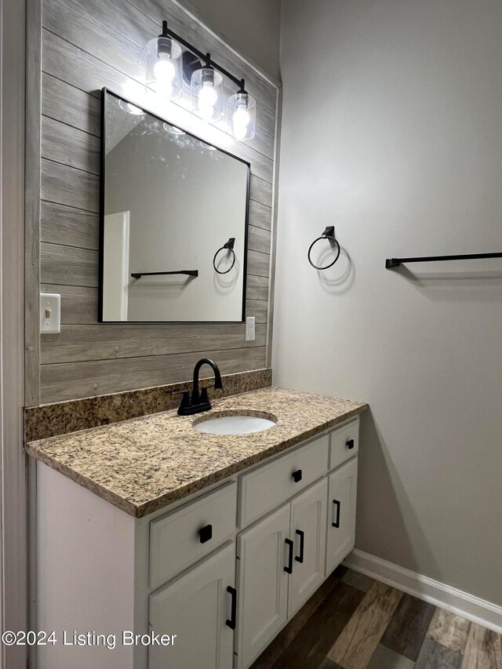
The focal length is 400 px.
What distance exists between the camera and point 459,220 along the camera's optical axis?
1.59m

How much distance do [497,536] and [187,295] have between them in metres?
1.56

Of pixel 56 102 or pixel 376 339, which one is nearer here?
pixel 56 102

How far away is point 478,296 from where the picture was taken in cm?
155

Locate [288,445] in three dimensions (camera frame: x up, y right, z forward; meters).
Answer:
(-0.36, 0.12, 1.28)

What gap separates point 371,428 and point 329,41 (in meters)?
1.85

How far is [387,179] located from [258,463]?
1.34 m

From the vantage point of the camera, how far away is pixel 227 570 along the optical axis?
1.10 meters

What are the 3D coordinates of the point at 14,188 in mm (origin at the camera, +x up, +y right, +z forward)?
(404, -656, 1103)

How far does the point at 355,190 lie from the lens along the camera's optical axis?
1.84 m

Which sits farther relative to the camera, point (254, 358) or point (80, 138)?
point (254, 358)

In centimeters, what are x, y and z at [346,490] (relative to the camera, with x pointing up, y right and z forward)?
(-68, 42, 174)

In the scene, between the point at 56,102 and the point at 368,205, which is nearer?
the point at 56,102

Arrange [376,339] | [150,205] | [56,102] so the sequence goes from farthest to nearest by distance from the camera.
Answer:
[376,339]
[150,205]
[56,102]

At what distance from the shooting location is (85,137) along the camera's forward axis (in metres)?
1.26

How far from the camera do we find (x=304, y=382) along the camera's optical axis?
6.64 feet

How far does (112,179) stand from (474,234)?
4.49ft

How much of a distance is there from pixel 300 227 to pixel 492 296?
3.06 ft

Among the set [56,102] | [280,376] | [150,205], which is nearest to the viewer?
[56,102]

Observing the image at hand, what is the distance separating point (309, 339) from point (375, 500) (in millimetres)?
806

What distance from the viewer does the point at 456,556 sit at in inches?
64.3

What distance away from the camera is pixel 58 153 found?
119cm

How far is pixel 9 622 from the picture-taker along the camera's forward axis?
117cm
